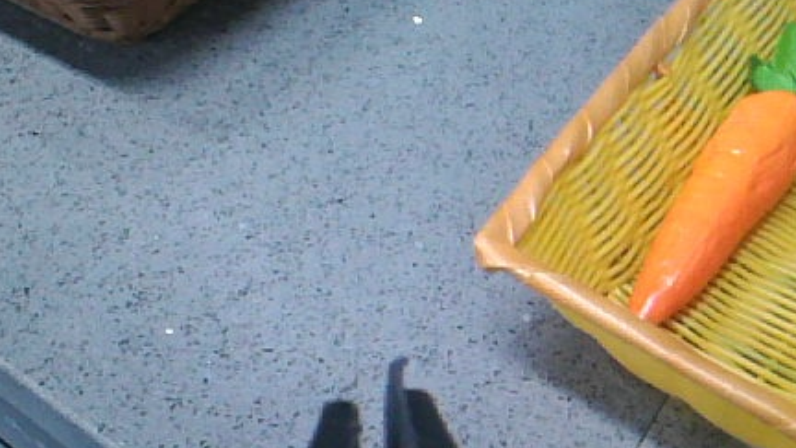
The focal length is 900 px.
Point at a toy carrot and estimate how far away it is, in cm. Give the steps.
Position in the image: (750, 159)
Endpoints: (715, 132), (792, 181)
Size in the image = sqrt((792 - 715)**2 + (181 - 132)**2) = 91 px
Physical size ~ 3.7 cm
Distance = focal length * physical size / size in the image = 900 * 3.7 / 91 = 36.6 cm
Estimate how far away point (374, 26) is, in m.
0.509
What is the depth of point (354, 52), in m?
0.494
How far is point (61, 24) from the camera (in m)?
0.492
